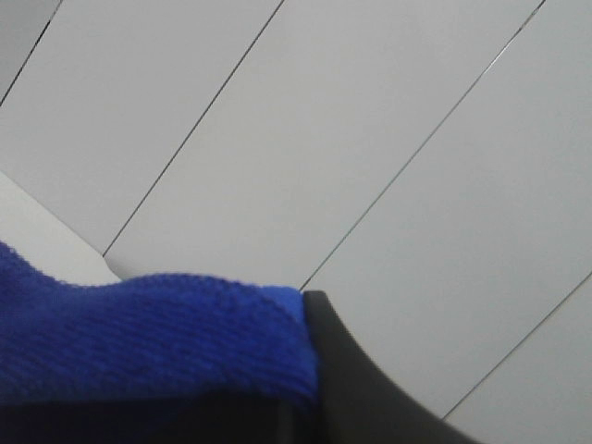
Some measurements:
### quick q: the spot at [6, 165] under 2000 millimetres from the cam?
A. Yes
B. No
A

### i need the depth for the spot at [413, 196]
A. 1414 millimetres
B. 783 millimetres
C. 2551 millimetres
B

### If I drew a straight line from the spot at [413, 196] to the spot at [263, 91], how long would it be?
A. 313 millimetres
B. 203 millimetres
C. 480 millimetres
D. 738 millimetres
A

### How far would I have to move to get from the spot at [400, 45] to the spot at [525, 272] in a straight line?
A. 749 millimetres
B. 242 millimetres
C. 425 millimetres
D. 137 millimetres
C

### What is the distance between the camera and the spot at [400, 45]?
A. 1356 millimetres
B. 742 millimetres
B

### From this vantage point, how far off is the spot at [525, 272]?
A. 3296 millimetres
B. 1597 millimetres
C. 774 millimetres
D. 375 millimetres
C

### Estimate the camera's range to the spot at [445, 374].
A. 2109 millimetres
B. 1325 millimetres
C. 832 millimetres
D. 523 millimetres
C

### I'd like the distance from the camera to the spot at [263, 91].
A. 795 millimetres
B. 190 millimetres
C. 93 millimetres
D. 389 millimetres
A

